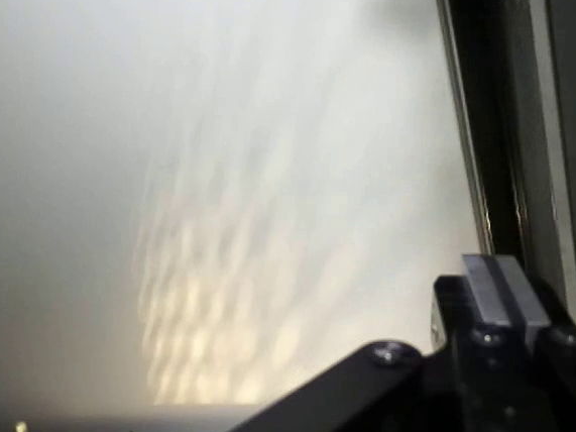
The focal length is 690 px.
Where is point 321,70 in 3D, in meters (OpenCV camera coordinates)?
(0.018, -0.077, 0.365)

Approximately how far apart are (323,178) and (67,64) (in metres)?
0.148

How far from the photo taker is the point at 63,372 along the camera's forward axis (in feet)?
1.491

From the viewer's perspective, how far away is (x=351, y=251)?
40.5 cm

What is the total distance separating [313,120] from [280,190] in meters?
0.045

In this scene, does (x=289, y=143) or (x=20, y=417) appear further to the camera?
(x=20, y=417)

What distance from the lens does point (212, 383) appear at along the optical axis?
0.449 m

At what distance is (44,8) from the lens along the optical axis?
36.6 centimetres

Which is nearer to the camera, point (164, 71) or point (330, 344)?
point (164, 71)

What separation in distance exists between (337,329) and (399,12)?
19.2 centimetres

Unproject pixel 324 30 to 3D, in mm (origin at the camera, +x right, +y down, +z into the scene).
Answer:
(19, -96, 357)

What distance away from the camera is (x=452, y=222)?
1.285ft

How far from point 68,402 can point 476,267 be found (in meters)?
0.374

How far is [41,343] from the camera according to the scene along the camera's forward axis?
0.447m

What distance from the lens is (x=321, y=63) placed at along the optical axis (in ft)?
1.193

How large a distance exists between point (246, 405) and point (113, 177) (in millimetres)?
170

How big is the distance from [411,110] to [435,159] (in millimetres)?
32

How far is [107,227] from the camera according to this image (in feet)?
1.350

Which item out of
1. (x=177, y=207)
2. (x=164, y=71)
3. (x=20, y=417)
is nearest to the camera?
(x=164, y=71)

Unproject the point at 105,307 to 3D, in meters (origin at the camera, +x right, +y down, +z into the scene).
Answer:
(-0.110, 0.056, 0.433)

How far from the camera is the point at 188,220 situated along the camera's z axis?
40.5cm

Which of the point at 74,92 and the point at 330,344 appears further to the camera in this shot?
the point at 330,344

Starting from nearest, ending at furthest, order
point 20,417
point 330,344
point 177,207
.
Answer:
point 177,207, point 330,344, point 20,417
